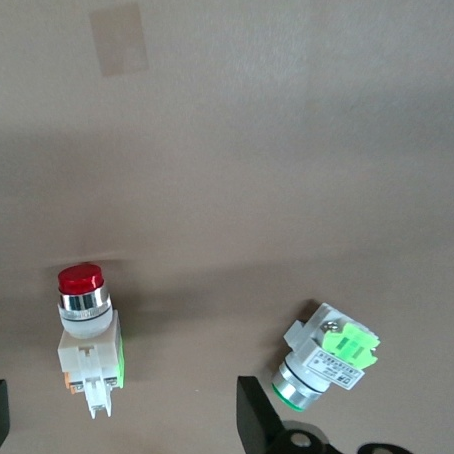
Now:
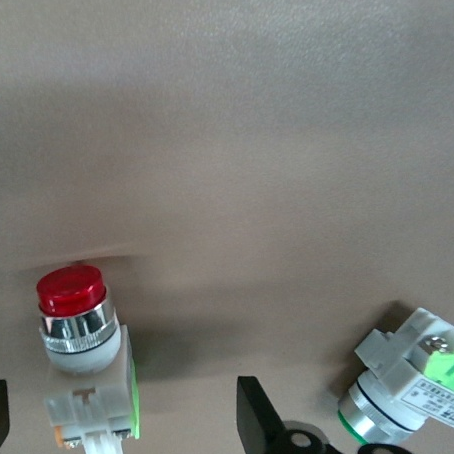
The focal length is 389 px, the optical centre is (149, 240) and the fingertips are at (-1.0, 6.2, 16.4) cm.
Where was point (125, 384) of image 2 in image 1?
[114, 344]
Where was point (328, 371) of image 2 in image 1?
[265, 351]
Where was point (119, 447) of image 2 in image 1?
[108, 394]
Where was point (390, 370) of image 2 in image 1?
[302, 346]
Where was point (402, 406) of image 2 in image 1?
[309, 372]
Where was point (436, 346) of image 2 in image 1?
[330, 328]
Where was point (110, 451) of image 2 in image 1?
[102, 394]
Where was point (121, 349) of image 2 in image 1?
[112, 322]
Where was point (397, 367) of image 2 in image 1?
[306, 344]
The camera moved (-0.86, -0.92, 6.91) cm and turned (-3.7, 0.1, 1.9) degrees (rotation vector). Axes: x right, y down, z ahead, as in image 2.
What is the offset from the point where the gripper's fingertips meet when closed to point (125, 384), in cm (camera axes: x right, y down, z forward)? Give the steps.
In image 1: (114, 344)
Lens distortion: small
Corrected for the turn = (114, 344) rotated by (3.7, -0.1, -1.9) degrees = (117, 319)
Disparity in y = 319 - 384 = -65 px
Pixels from centre = 319 - 240 = 79 px
Depth = (focal length * move down - pixels from centre * move ahead) / disparity = (389 * (-0.92) - 79 * 6.91) / (-65) = (-357.88 - 545.89) / (-65) = -903.77 / (-65) = 13.9 cm
Right of the camera = (x - centre x) * depth / focal length = (125 - 149) * 13.9 / 389 = -0.9 cm
Down from the camera = (y - centre y) * depth / focal length = (384 - 240) * 13.9 / 389 = 5.1 cm
From the fingertips = (right, down, depth) - fingertips = (-0.9, 5.1, 13.9) - (-1.0, 6.2, 16.4) = (0.1, -1.1, -2.5) cm
Between the fingers? maybe
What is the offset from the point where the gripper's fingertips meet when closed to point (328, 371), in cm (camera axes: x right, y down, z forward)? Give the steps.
In image 1: (265, 351)
Lens distortion: small
Corrected for the turn = (265, 351) rotated by (3.7, -0.1, -1.9) degrees = (266, 320)
Disparity in x = 266 - 328 = -62 px
Pixels from centre = 266 - 149 = 117 px
Depth = (focal length * move right - pixels from centre * move ahead) / disparity = (389 * (-0.86) - 117 * 6.91) / (-62) = (-334.54 - 808.47) / (-62) = -1143.01 / (-62) = 18.4 cm
Right of the camera: about 8.6 cm
Down from the camera: about 6.3 cm
From the fingertips = (right, down, depth) - fingertips = (8.6, 6.3, 18.4) - (-1.0, 6.2, 16.4) = (9.6, 0.1, 2.0) cm
Between the fingers? no
